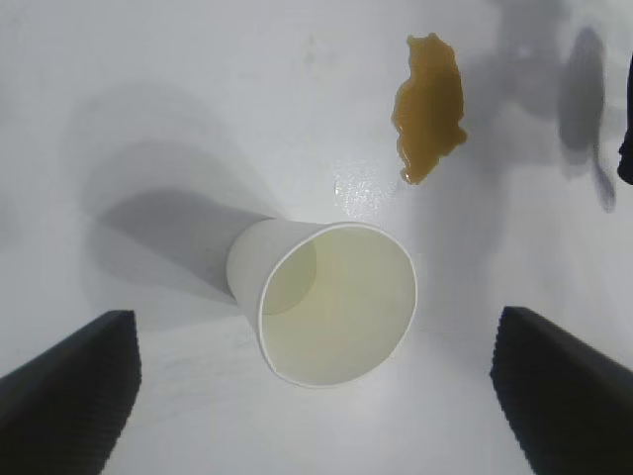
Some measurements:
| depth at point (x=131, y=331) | 4.6 in |
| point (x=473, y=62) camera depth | 11.7 in |
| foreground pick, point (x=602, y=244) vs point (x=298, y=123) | point (x=298, y=123) |
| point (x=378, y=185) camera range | 11.2 in |
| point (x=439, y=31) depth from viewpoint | 11.2 in |
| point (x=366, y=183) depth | 11.1 in |
